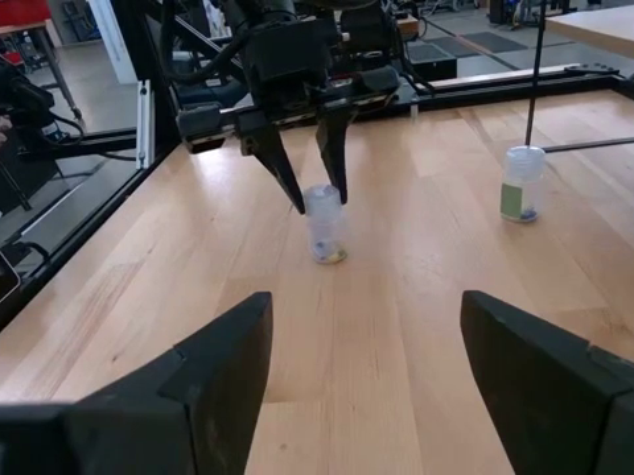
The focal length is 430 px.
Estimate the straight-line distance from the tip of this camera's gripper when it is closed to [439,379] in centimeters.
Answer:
16.7

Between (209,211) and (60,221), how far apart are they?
0.191m

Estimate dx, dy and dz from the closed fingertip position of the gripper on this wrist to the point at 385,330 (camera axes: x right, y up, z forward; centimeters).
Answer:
(3.2, -4.6, 18.4)

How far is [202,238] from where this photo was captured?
448 mm

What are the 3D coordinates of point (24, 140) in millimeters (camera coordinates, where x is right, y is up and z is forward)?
(-511, 170, 760)

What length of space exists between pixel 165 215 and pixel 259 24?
0.266 metres

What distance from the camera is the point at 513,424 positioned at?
8.2 centimetres

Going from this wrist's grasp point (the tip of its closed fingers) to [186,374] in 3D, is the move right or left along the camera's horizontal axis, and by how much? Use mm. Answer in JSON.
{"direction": "left", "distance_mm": 34}

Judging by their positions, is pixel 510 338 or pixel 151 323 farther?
pixel 151 323

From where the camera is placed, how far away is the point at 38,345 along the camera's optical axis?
1.113ft

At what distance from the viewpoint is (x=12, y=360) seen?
0.327 m

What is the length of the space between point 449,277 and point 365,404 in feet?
0.430

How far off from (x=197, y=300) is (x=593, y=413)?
32.9cm

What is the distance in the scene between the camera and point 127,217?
52.4 centimetres

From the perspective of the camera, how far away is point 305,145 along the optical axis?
63.8cm

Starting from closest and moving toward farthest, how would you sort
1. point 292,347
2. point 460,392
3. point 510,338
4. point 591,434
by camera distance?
point 591,434 < point 510,338 < point 460,392 < point 292,347

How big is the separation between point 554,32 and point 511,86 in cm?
29.5

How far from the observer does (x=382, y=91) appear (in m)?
0.362

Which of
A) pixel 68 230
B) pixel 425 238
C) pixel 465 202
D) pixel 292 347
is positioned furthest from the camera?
pixel 68 230

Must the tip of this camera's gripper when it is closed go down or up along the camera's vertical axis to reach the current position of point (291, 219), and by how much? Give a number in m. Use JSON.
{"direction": "up", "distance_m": 0.037}

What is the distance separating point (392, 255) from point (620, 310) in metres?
0.169

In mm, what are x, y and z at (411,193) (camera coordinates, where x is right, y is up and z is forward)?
(103, 48, 461)

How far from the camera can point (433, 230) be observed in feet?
1.280

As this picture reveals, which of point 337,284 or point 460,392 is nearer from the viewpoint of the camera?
point 460,392

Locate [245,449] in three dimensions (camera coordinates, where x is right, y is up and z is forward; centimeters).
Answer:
(-1.4, -4.1, 8.2)

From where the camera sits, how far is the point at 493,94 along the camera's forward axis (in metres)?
0.676

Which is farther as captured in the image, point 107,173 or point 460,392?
point 107,173
